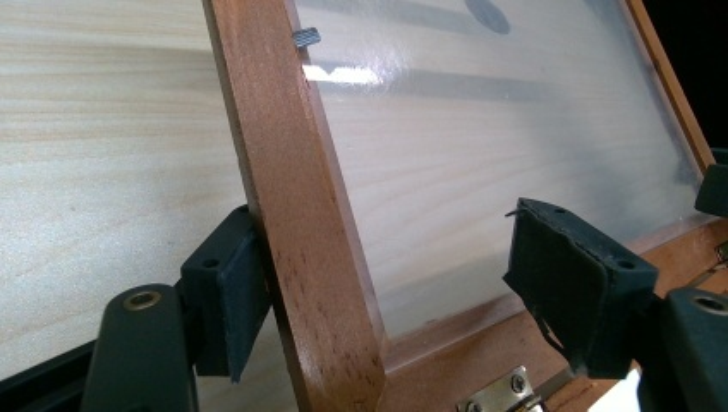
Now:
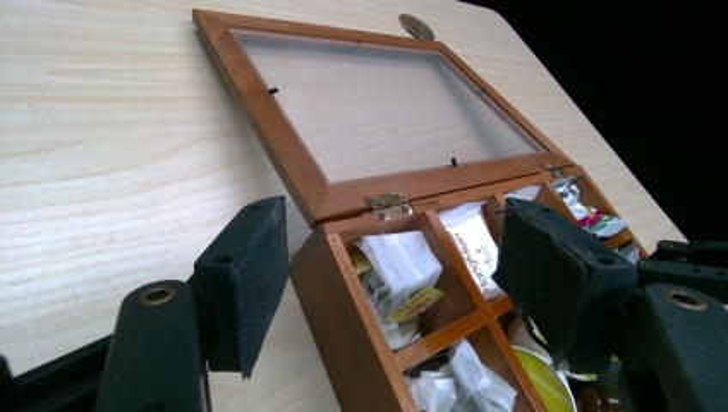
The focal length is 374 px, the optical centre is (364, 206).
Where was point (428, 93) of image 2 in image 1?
[506, 111]
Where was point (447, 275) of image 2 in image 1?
out of view
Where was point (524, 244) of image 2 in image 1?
on the gripper
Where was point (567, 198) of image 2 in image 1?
out of view
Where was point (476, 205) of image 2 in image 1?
hidden
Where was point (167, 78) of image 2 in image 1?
[86, 92]
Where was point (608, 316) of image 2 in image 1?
on the gripper
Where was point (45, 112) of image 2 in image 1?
out of view
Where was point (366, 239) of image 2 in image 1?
out of view
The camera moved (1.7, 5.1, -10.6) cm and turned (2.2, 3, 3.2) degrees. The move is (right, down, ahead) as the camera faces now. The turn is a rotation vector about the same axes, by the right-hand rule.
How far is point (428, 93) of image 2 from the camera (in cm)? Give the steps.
Match in image 1: (506, 111)
Lens distortion: small
Without the rotation = (506, 111) rotated by (-2.2, -3, -3.2) degrees = (478, 121)
Shift in x = 478 - 428 = 50 px
Pixels from centre = 478 - 364 = 114 px
Depth = (focal length * move right - pixels from centre * move ahead) / shift = (374 * 1.7 - 114 * (-10.6)) / 50 = (635.8 - (-1208.4)) / 50 = 1844.2 / 50 = 36.9 cm
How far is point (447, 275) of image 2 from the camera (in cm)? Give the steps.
Match in image 1: out of view, so can't triangulate
Depth by eye ≈ 19.1 cm
